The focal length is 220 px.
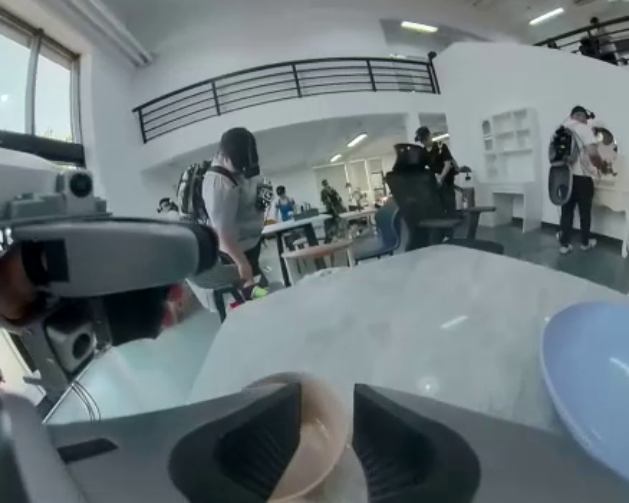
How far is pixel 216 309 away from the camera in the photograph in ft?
3.492

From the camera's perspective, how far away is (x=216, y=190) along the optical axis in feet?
3.914

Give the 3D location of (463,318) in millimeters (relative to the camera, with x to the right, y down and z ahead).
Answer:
(215, 93, 262)

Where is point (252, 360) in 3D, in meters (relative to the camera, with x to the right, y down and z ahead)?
(-0.097, 0.161, 0.297)

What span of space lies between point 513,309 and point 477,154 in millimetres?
4644

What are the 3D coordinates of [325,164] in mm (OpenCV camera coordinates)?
(276, -2400, 5846)

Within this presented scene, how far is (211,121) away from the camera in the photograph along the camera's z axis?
3523 mm

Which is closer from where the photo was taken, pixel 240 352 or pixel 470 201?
pixel 240 352

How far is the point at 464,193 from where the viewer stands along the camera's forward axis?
3449 millimetres

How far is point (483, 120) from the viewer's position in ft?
9.841

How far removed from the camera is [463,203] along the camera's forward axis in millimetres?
3541

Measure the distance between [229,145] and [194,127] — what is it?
340.5 centimetres

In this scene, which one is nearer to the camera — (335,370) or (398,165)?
(335,370)

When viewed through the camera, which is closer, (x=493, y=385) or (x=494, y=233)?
(x=493, y=385)

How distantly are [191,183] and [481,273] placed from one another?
1534mm

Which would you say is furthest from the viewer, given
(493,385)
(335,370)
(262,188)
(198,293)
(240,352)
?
(262,188)

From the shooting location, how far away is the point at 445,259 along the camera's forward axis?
0.480 metres

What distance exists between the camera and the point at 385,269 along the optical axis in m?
0.516

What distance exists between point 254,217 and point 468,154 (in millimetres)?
4380

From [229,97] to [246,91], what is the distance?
33.1 centimetres

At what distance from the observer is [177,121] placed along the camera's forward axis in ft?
11.375

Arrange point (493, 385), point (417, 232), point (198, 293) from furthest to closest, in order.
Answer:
point (417, 232) > point (198, 293) > point (493, 385)

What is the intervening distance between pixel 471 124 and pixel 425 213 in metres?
3.710
